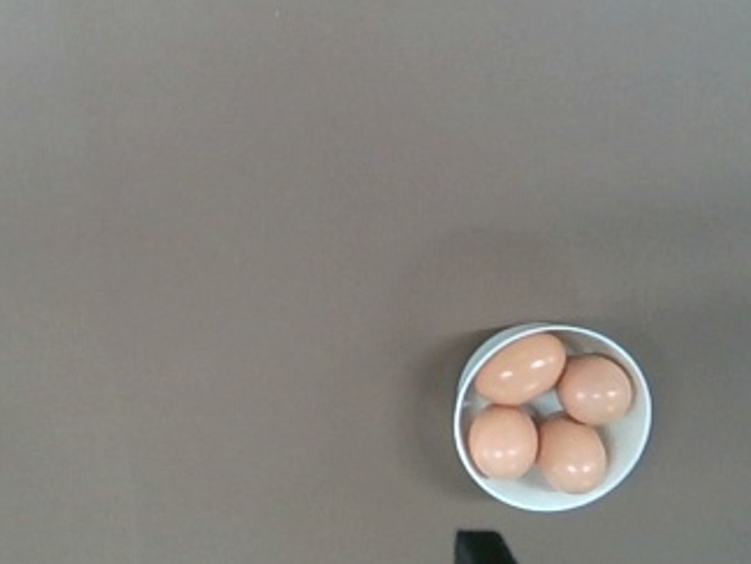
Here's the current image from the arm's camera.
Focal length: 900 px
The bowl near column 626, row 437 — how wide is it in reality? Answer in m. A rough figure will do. 0.12 meters
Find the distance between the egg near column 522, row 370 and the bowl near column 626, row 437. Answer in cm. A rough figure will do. 8 centimeters
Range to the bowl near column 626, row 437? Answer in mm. 550 millimeters
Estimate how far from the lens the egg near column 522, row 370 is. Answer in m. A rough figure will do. 0.54 meters
